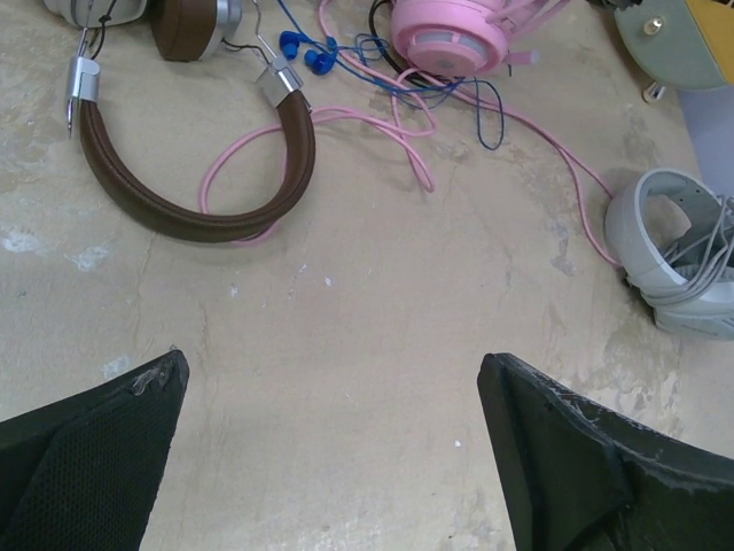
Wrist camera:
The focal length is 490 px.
How much larger is the depth of the point at 678,293 than that of the point at 485,490?
A: 65 millimetres
B: 105 millimetres
C: 168 millimetres
B

How much larger is the depth of the point at 541,77 than that of the point at 22,475?
A: 106 millimetres
B: 298 millimetres
C: 178 millimetres
D: 499 millimetres
D

How much larger is the depth of the point at 493,85 than that of the point at 428,497?
A: 466 millimetres
B: 271 millimetres
C: 158 millimetres
D: 799 millimetres
C

the point at 297,527 further than 200 millimetres from cam
A: Yes
B: No
A

How far from the point at 541,77 is the point at 485,490?
A: 322 millimetres
B: 227 millimetres
C: 457 millimetres
C

The point at 297,527 from the point at 428,497, distance?
A: 293 millimetres
B: 491 millimetres
C: 104 millimetres
D: 175 millimetres
C

How much is the distance from the point at 678,293 to the point at 22,475?
A: 382 millimetres
B: 562 millimetres
B

